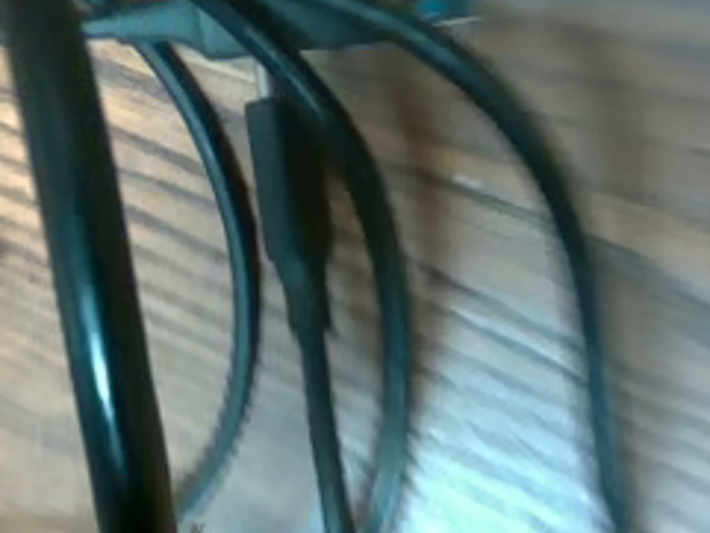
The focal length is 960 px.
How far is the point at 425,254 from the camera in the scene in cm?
14.5

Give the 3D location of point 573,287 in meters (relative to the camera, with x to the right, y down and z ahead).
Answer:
(0.030, 0.003, 0.142)

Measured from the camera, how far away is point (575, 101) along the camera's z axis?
0.133m

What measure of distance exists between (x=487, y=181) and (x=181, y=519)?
83mm

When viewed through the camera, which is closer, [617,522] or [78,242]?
[78,242]

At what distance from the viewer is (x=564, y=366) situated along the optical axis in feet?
0.480

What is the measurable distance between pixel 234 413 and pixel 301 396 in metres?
0.013

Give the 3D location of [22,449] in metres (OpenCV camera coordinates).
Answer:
(-0.063, 0.035, 0.176)

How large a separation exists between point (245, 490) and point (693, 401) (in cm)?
7.2

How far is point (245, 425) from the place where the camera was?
0.162 metres

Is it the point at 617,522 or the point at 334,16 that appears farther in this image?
the point at 617,522

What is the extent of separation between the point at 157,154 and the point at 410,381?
0.053m

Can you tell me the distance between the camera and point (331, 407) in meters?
0.156

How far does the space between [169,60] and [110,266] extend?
8.0 cm

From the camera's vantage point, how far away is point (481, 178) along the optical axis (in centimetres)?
13.9

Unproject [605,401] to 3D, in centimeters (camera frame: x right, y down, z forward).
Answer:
(3.5, 1.9, 14.7)

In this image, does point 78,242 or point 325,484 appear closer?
point 78,242

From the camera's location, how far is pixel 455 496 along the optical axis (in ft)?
0.517

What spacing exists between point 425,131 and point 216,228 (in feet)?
0.118

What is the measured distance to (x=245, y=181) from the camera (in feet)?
0.480

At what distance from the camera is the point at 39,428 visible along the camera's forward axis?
0.173 m

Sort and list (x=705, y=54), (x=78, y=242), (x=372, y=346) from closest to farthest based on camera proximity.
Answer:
(x=78, y=242), (x=705, y=54), (x=372, y=346)

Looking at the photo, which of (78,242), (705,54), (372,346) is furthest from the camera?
(372,346)
